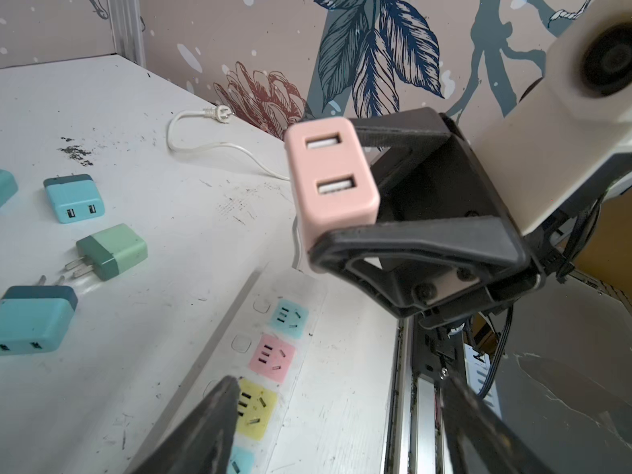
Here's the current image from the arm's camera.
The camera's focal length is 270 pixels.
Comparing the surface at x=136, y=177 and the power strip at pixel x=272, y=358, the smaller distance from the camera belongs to the power strip at pixel x=272, y=358.
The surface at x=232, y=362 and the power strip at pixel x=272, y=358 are 3 centimeters apart.
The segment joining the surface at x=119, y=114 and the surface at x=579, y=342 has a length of 88 centimeters.
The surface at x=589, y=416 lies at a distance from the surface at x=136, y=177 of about 70 centimeters.
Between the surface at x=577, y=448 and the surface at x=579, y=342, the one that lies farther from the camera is the surface at x=579, y=342.
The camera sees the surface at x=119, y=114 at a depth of 48 centimeters.
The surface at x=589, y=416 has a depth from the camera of 35 centimeters.
